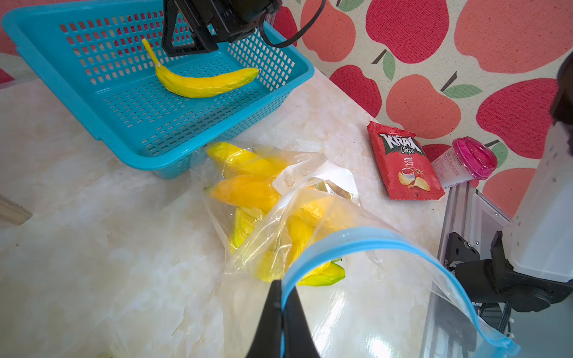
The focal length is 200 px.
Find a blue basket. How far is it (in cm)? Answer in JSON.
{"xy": [78, 41], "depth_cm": 27.7}
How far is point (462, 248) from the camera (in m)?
0.430
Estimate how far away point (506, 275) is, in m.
0.284
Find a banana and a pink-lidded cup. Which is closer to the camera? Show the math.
Banana: at (189, 87), depth ≈ 34.8 cm
Pink-lidded cup: at (468, 162), depth ≈ 42.3 cm
Comparison: 34.8 < 42.3
Closer to the camera: banana
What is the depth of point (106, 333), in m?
0.212
